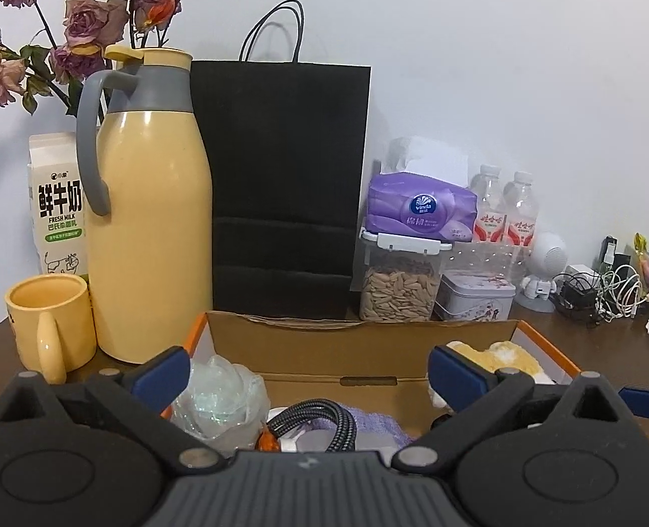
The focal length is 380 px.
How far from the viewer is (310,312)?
48.6 cm

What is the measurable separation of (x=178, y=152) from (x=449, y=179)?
0.340m

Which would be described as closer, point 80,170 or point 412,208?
point 80,170

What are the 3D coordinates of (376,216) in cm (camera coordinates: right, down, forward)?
(6.3, -5.7, 44.9)

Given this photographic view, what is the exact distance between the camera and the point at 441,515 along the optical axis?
4.5cm

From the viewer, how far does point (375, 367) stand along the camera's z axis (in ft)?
1.169

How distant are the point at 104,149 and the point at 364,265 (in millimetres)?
348

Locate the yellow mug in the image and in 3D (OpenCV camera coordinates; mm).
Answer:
(48,317), at (-245, 50, 266)

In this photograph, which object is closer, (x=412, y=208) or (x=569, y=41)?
(x=412, y=208)

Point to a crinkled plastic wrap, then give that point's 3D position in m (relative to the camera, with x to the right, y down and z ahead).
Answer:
[217, 390], at (-0.059, 0.071, 0.193)

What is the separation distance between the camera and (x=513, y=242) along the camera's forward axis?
1.807 feet

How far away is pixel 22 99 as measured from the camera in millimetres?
311

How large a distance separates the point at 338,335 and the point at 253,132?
0.859ft

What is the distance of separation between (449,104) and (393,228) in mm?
248

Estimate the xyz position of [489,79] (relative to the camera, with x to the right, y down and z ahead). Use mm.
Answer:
(274, -298, 517)

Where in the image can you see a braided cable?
(327, 420)

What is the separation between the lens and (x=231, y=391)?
19.5 cm

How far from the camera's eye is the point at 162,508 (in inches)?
1.73

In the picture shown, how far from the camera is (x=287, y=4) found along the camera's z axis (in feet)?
1.520

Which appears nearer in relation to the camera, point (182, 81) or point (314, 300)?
point (182, 81)
